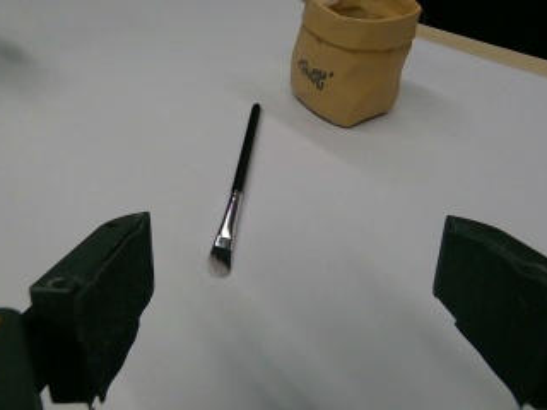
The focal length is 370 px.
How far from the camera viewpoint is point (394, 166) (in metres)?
0.242

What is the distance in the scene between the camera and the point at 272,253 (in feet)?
0.630

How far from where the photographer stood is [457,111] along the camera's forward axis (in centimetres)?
28.9

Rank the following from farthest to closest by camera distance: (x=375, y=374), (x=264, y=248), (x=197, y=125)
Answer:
(x=197, y=125), (x=264, y=248), (x=375, y=374)

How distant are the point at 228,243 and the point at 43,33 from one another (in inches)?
14.72

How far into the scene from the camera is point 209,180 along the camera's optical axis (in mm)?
231

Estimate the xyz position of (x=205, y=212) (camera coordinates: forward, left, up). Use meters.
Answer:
(0.212, 0.039, -0.004)

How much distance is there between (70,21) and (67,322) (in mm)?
480

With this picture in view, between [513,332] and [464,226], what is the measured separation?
1.00 inches

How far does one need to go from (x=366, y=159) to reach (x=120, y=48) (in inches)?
11.07

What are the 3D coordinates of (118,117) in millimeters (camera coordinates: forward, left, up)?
(282, 120, 68)

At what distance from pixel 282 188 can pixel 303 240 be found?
41 millimetres

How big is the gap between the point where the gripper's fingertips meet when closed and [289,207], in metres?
0.103

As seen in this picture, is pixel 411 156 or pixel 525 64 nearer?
pixel 411 156

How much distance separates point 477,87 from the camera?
0.318 m

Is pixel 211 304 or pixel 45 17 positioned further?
pixel 45 17

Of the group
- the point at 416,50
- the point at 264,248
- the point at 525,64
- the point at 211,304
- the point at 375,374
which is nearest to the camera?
the point at 375,374

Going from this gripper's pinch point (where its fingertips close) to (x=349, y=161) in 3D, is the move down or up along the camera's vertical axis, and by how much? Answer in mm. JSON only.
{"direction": "up", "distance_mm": 37}

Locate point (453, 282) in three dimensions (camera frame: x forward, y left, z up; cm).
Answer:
(9.1, -4.4, -1.9)

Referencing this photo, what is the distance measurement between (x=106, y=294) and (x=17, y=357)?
0.020 meters

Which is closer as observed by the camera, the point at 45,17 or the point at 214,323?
the point at 214,323

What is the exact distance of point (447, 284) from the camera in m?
0.094

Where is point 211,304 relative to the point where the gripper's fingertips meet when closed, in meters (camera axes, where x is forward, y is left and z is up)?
(0.059, 0.033, -0.038)

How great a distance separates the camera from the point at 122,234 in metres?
0.081

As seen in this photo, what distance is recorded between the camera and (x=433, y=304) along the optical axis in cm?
17.3

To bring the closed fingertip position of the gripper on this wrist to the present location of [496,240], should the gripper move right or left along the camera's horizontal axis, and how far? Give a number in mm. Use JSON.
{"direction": "right", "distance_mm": 45}

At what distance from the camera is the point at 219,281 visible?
18.1 cm
